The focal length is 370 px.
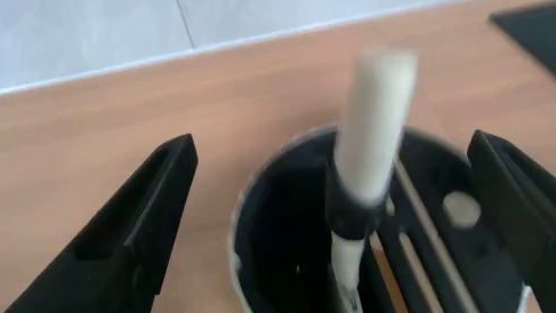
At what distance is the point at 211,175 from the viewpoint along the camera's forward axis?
0.45 meters

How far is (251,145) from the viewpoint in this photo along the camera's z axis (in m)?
0.47

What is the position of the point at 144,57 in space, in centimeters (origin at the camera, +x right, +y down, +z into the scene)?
(-22.2, -16.6, 64.0)

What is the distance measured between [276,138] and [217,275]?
187mm

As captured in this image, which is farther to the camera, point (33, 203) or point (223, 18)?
point (223, 18)

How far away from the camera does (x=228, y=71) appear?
57.4 cm

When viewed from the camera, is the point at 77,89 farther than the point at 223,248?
Yes

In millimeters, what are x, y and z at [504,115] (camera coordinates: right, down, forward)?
(305, -55, 472)

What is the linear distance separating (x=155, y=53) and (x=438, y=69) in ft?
1.51

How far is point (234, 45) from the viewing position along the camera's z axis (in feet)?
2.04

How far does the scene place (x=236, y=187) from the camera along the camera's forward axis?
0.43m

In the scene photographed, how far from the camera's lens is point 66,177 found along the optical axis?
1.522 ft

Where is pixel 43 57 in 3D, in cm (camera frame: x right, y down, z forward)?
(-36.9, -15.7, 61.3)

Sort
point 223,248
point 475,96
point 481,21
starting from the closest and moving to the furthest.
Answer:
point 223,248
point 475,96
point 481,21

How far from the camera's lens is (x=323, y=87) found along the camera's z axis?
1.753ft

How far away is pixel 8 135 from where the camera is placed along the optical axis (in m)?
0.52

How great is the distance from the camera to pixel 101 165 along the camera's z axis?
1.549ft

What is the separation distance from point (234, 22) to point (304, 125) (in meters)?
0.25

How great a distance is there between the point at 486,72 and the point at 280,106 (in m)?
0.31

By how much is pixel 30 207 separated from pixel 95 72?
0.25 m

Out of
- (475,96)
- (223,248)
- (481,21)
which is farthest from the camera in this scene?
(481,21)

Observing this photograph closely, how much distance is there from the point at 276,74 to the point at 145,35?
0.756 ft
